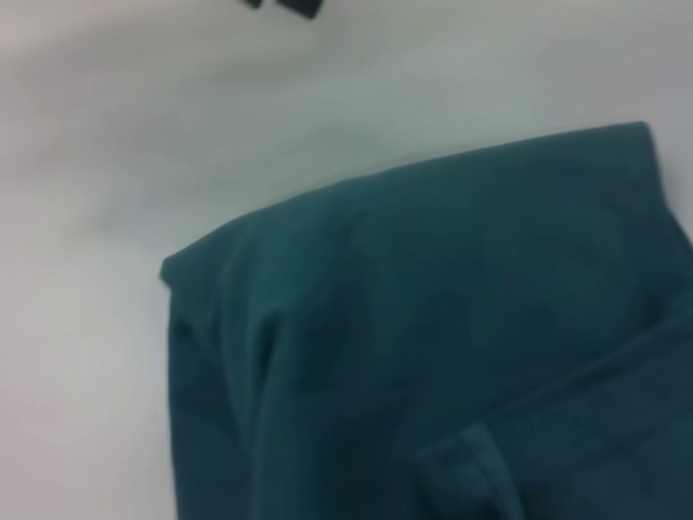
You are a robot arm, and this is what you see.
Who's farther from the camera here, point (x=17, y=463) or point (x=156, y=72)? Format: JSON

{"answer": "point (x=156, y=72)"}

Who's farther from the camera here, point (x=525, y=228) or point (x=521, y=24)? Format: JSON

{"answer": "point (x=521, y=24)"}

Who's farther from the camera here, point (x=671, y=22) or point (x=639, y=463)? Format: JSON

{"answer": "point (x=671, y=22)"}

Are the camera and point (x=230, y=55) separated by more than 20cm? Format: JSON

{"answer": true}

